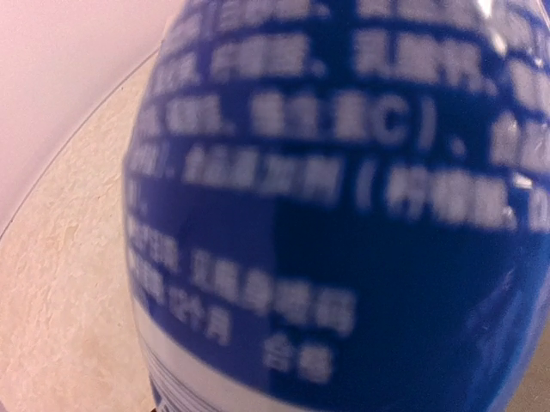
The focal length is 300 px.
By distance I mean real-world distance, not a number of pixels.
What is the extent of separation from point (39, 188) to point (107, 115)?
210 millimetres

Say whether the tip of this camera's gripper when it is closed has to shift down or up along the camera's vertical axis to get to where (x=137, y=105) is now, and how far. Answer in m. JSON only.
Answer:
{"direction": "up", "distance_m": 0.259}

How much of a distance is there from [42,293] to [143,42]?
62.9 centimetres

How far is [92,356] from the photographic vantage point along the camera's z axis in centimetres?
31.7

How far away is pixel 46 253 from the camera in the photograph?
405 millimetres

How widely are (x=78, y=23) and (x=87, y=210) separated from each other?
0.41m

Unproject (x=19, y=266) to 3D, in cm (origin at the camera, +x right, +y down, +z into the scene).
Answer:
(-45.8, 10.7, 39.9)

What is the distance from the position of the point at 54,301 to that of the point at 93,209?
163 millimetres

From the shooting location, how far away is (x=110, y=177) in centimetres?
46.5

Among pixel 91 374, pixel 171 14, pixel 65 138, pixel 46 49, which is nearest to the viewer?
pixel 91 374

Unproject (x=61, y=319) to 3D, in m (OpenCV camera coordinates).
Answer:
(-0.314, 0.166, 0.346)

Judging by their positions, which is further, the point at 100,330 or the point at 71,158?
the point at 71,158

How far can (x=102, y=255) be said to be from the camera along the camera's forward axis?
1.286ft

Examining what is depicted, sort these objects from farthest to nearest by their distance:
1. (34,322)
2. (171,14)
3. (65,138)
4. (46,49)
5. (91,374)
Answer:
(171,14)
(65,138)
(46,49)
(34,322)
(91,374)

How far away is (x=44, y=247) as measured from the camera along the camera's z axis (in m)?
0.41

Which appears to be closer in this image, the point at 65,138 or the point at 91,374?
the point at 91,374

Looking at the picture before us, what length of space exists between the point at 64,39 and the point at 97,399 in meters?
0.65

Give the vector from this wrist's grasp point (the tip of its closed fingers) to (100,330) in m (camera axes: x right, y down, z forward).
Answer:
(-0.236, 0.115, 0.240)

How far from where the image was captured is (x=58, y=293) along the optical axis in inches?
14.47

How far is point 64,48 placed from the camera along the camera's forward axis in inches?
18.30

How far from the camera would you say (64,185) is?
475 mm

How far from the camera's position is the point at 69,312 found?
1.149 ft

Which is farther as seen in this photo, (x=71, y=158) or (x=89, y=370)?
(x=71, y=158)

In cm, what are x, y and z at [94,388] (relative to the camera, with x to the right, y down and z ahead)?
(-23.6, 23.6, 29.5)

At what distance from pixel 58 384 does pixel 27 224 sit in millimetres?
309

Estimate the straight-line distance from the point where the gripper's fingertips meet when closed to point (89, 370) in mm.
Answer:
366
